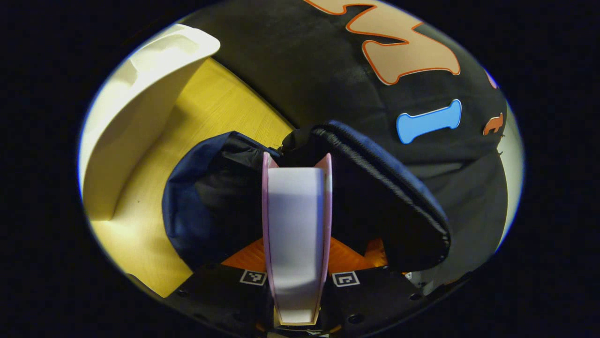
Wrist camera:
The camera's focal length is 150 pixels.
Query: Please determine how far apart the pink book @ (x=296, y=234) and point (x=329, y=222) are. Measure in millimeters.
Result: The distance is about 19 mm.
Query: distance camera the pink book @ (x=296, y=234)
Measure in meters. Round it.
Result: The depth is 0.07 m.
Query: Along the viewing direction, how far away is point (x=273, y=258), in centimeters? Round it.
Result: That's 7 cm.
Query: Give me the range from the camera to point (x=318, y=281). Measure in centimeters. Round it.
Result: That's 7 cm.
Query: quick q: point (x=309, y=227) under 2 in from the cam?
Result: No
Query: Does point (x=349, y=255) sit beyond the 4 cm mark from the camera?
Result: Yes
